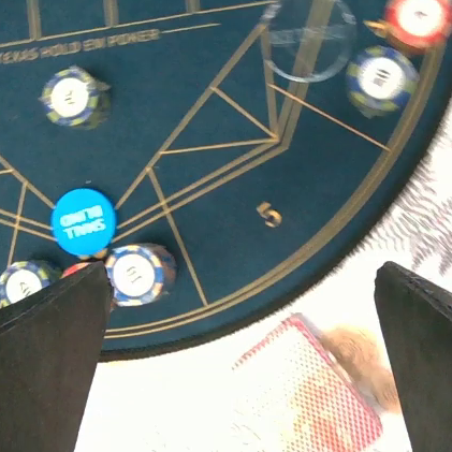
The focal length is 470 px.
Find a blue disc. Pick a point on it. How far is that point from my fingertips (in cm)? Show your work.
Where the fingertips would meet: at (241, 271), depth ~ 14.9 cm
Blue disc: at (83, 220), depth ~ 34.3 cm
Forward = object depth - fingertip depth = 34.3 - 14.9 = 19.4 cm
Right of the fingertips ~ -11.8 cm
Down from the fingertips ~ -1.4 cm
Straight-line distance = sqrt(forward**2 + right**2 + down**2) = sqrt(19.4**2 + (-11.8)**2 + (-1.4)**2) = 22.7 cm
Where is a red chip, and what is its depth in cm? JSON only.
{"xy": [421, 15], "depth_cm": 29.7}
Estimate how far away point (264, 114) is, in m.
0.33
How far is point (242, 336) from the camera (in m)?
0.34
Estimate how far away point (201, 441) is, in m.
0.34
